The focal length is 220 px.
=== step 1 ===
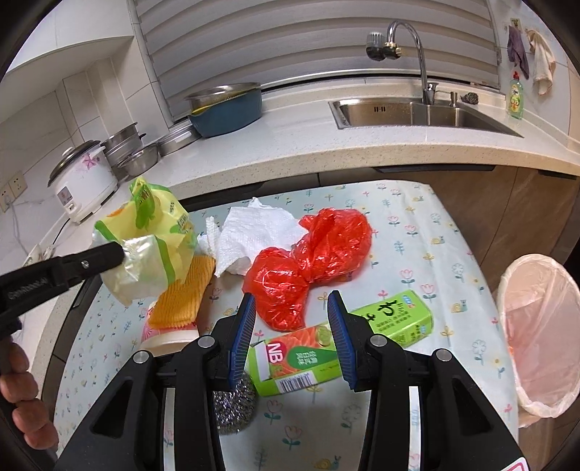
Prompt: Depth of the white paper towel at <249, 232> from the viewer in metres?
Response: 0.314m

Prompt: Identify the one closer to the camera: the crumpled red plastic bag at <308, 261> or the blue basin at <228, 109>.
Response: the crumpled red plastic bag

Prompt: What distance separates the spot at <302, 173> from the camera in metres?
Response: 0.393m

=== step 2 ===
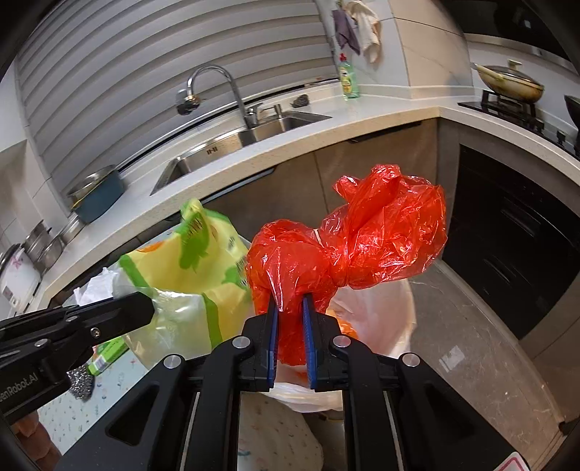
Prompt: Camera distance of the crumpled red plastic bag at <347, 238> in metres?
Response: 0.123m

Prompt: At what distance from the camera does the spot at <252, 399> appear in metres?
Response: 0.216m

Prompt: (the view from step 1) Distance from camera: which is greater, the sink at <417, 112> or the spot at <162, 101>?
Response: the spot at <162, 101>

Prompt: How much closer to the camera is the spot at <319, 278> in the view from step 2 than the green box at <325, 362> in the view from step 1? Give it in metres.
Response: 0.052m

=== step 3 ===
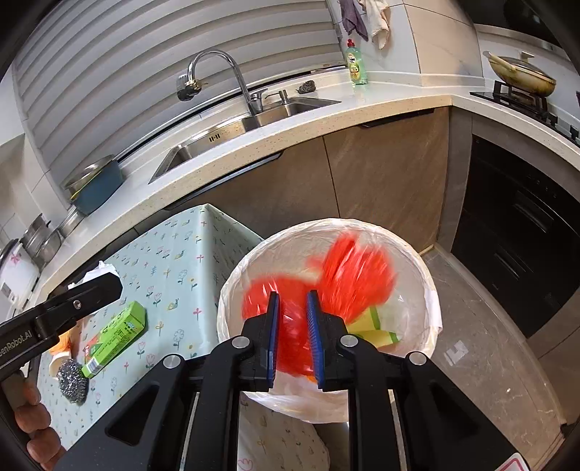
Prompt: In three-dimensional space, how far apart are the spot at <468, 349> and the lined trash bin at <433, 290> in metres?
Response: 0.813m

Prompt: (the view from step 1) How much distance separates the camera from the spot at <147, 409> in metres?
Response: 0.045m

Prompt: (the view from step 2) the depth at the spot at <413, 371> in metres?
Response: 0.058m

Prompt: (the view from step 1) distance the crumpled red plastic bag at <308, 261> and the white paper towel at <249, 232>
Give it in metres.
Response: 0.122m

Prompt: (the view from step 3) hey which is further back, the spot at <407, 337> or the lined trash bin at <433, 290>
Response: the spot at <407, 337>

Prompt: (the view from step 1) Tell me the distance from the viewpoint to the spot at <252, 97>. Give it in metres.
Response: 0.617m

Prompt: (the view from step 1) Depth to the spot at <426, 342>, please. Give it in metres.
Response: 0.168m

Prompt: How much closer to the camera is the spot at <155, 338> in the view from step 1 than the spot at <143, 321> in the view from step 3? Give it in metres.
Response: 0.038m

